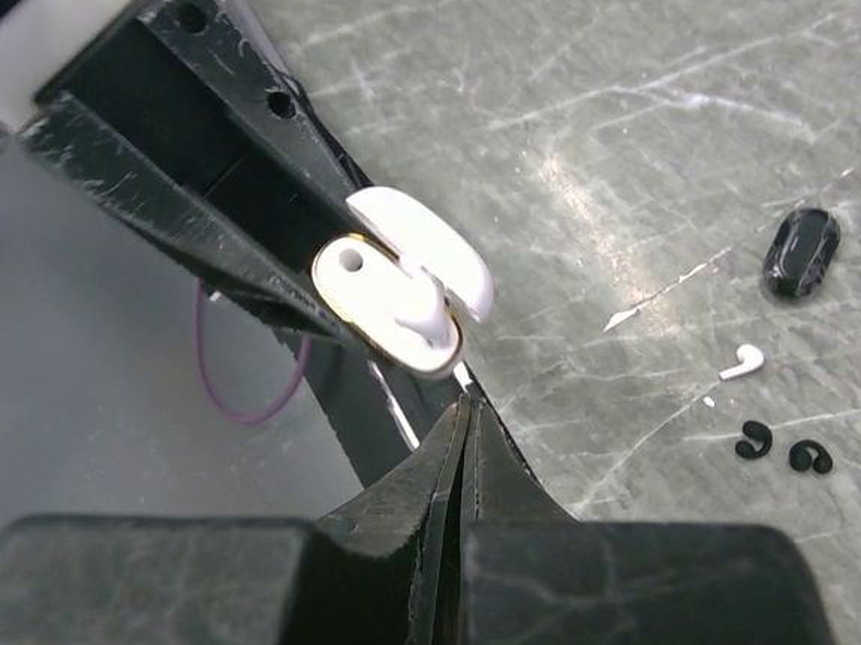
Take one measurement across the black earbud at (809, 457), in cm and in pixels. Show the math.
Real size ≈ 2.6 cm
Edges: (789, 457), (830, 457)
Size in the image = 830 - 789 = 41 px
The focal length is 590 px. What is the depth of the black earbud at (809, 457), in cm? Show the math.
Distance from the camera = focal length * real size / size in the image = 590 * 2.6 / 41 = 37.4 cm
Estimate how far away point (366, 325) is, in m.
0.18
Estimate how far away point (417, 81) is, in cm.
51.5
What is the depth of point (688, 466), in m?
0.41
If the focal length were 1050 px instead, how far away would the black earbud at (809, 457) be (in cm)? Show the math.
Distance from the camera = focal length * real size / size in the image = 1050 * 2.6 / 41 = 66.6 cm
